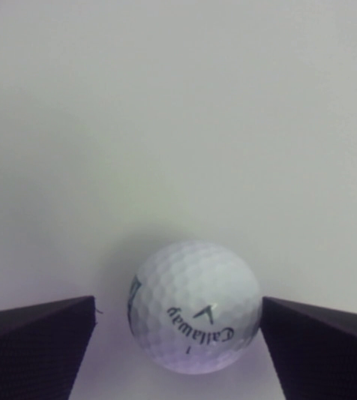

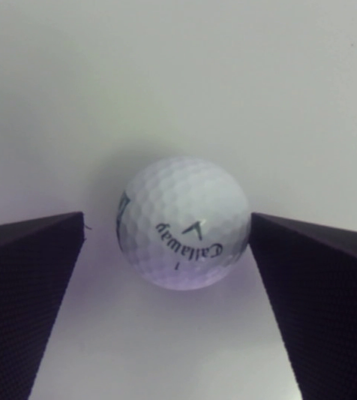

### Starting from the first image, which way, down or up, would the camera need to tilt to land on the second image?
down

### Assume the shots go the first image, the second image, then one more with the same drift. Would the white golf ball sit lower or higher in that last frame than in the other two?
higher

